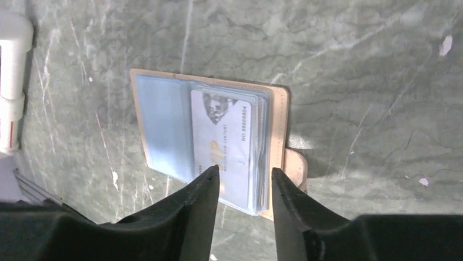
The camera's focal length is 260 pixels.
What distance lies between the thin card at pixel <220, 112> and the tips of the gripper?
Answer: 5.3 centimetres
